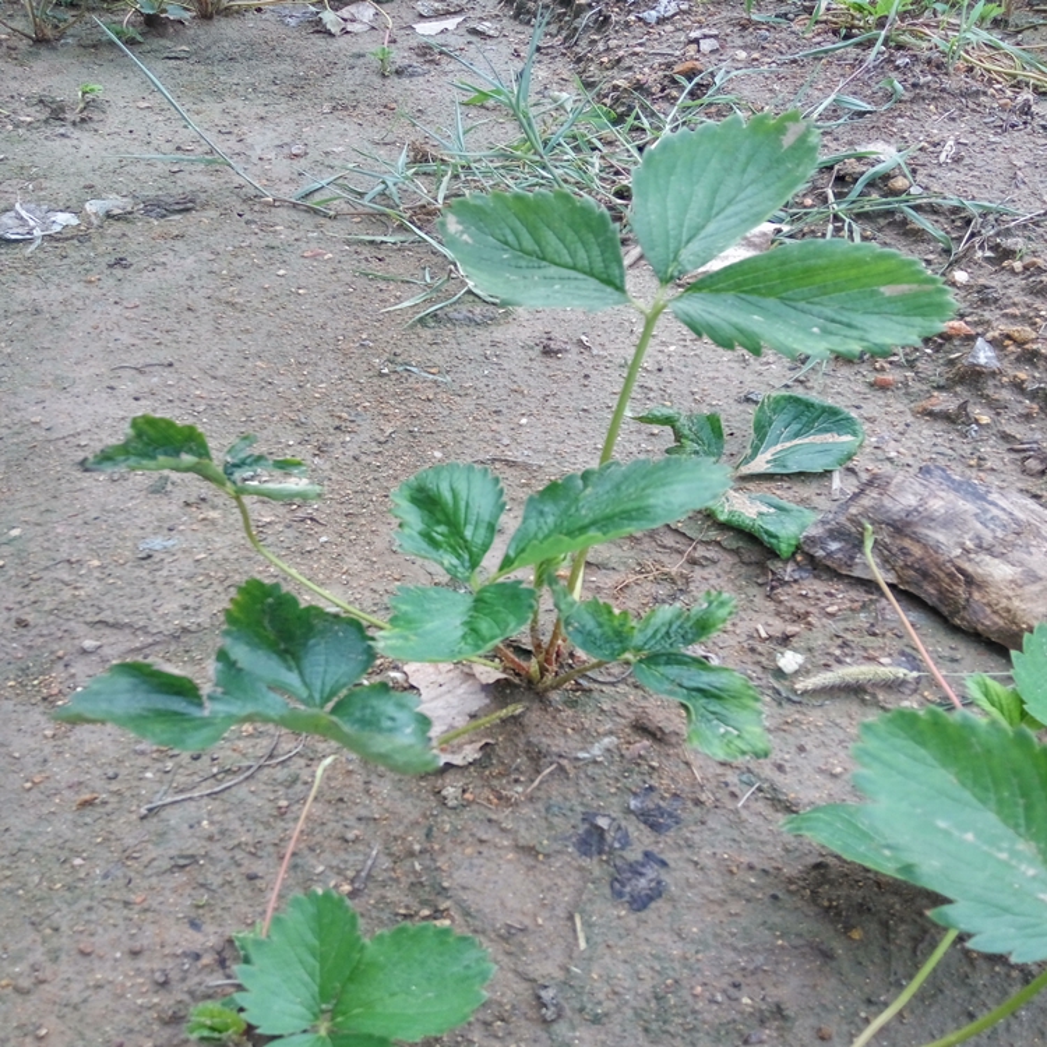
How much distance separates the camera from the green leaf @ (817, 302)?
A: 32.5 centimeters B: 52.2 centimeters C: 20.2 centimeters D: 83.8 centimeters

A

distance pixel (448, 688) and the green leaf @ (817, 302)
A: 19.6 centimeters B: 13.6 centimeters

B

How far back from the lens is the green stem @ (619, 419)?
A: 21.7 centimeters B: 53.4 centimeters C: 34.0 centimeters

C

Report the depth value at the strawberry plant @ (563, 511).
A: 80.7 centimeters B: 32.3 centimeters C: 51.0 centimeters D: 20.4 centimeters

B

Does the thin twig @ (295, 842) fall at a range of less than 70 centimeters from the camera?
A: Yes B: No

A

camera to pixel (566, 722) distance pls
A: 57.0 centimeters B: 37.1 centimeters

B

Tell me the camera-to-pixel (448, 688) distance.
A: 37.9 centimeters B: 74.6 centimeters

A

